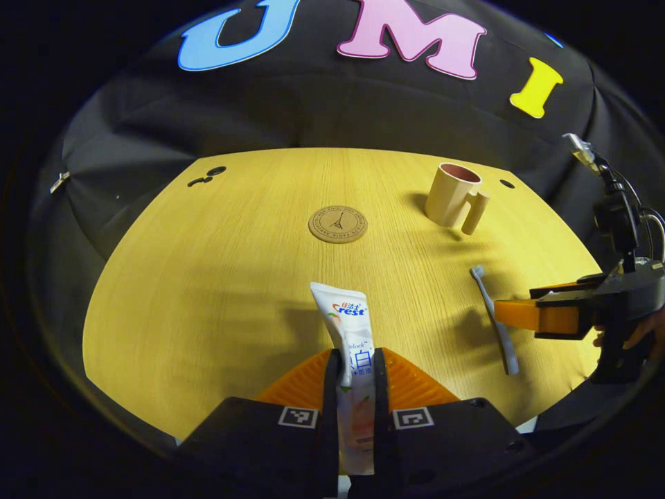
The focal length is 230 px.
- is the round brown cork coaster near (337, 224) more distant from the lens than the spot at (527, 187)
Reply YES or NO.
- NO.
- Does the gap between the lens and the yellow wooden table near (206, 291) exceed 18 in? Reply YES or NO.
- NO.
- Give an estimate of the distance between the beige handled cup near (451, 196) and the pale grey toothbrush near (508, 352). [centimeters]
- 26.5 cm.
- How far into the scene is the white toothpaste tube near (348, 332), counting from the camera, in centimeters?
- 12.6 cm.
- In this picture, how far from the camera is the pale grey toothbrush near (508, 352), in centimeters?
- 16.8 cm.
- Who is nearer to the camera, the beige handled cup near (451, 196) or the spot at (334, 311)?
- The spot at (334, 311).
